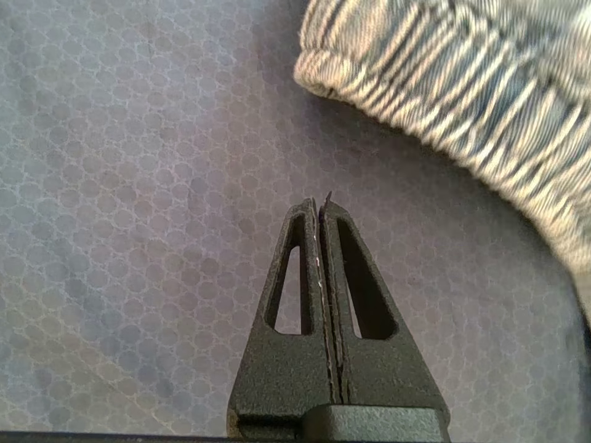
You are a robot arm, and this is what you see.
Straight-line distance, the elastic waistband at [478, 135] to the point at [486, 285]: 2.8 in.
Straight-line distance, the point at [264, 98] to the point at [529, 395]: 6.9 in.
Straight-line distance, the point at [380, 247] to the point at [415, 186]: 1.3 in.
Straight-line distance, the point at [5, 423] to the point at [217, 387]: 2.9 in.
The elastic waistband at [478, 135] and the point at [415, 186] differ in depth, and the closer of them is the elastic waistband at [478, 135].
